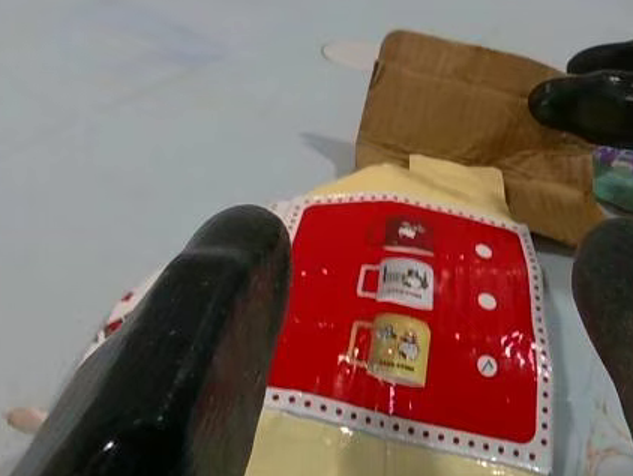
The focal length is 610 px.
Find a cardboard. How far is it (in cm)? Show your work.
Pixel: (443, 99)
Edges: (369, 86), (592, 167)
Size in pixels = √((592 − 369)² + (167 − 86)²) = 237 px
Actual size ≈ 10.8 cm
Depth = focal length × actual size ÷ size in pixels = 610 × 10.8 ÷ 237 = 27.8 cm
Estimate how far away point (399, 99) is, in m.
0.264
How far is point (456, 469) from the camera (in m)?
0.143
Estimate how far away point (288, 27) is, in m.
0.404
